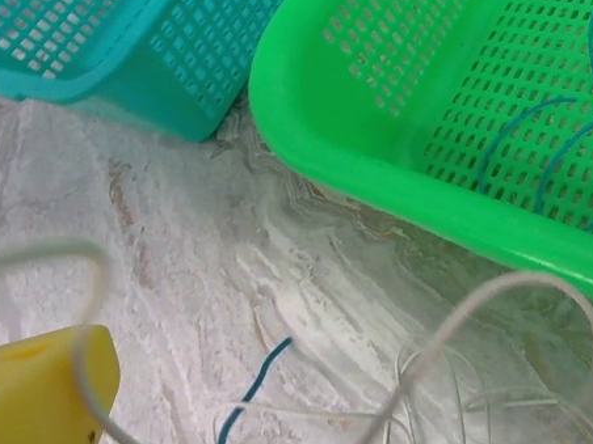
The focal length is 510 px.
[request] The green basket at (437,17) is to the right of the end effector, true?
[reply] Yes
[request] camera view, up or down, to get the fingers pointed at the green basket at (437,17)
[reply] Up
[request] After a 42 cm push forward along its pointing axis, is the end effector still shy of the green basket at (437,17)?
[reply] No
